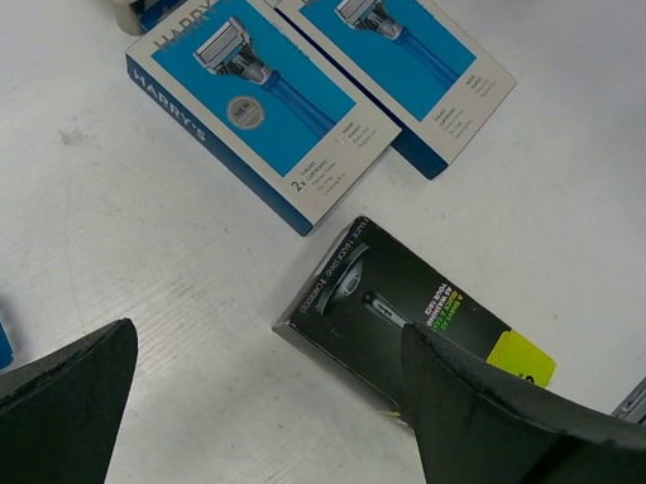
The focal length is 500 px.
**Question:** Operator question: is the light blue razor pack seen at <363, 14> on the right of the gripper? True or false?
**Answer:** true

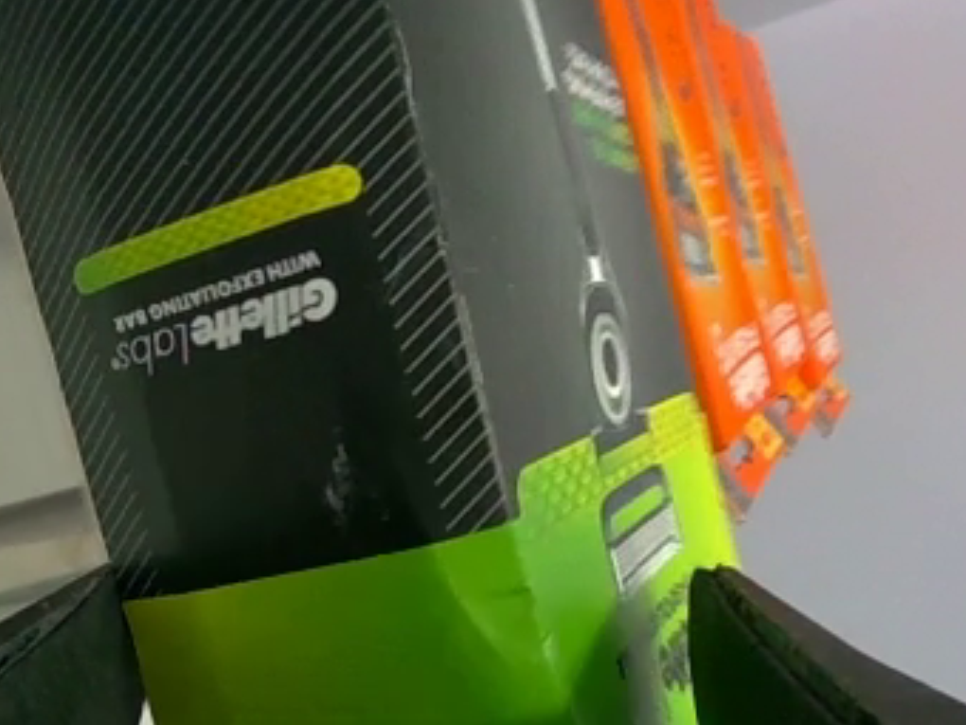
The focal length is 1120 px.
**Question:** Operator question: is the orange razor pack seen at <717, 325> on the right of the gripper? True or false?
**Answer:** true

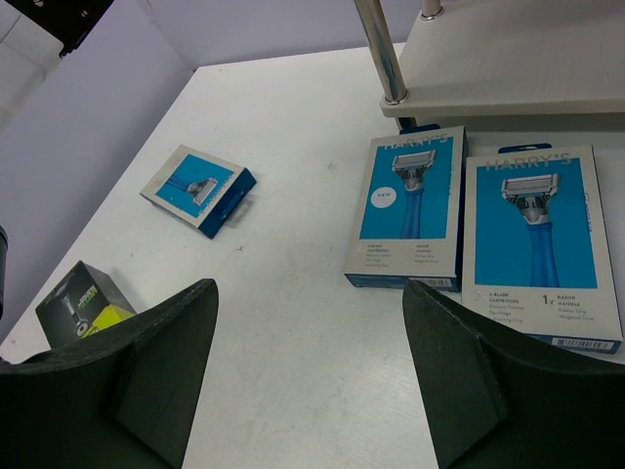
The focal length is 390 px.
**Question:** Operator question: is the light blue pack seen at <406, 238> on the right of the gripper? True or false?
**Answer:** true

